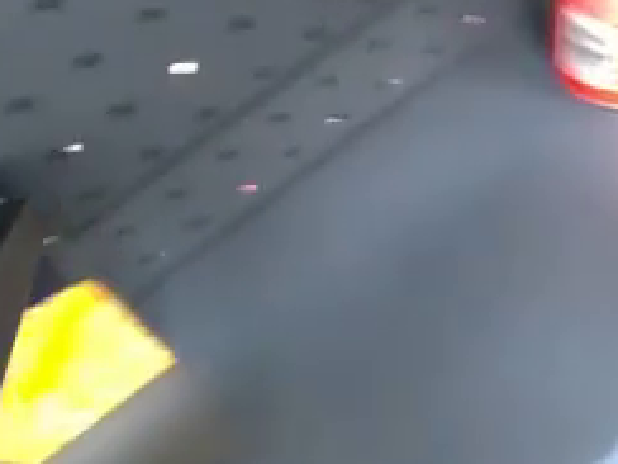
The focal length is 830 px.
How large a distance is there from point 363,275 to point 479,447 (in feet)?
0.27

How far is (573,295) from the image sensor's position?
12.08 inches

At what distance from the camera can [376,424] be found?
0.976ft

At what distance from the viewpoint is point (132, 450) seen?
1.021ft

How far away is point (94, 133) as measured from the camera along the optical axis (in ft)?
0.92

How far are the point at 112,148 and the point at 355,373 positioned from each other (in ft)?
0.39

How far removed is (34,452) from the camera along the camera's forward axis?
0.31 meters

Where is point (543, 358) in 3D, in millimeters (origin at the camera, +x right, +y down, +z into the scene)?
(84, 46, 297)

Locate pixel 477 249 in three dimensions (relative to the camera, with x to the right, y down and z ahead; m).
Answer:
(0.065, 0.007, 0.324)

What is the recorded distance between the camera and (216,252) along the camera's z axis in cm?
34.9

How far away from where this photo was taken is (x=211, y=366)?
0.32 m

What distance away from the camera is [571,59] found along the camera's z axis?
13.17 inches

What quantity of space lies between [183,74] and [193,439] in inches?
5.24

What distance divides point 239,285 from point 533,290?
115mm

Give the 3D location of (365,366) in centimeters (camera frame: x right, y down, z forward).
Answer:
(2.1, 5.0, 30.9)

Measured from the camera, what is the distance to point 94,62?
26.0 cm

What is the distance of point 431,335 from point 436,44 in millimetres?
125

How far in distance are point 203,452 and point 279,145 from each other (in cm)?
12.4
